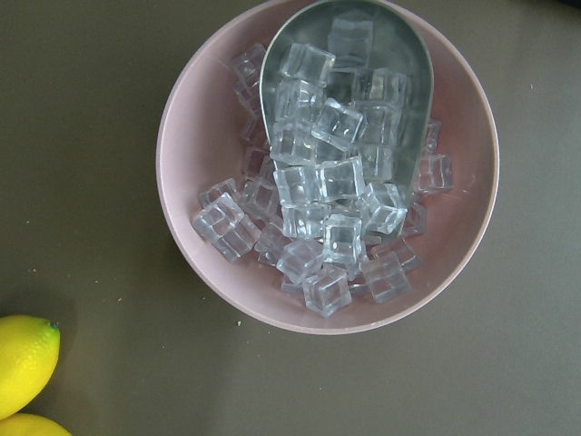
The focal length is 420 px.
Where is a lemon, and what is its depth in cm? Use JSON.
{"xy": [29, 338], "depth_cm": 29.9}
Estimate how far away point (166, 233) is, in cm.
34.0
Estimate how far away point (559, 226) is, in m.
0.338
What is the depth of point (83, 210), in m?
0.340
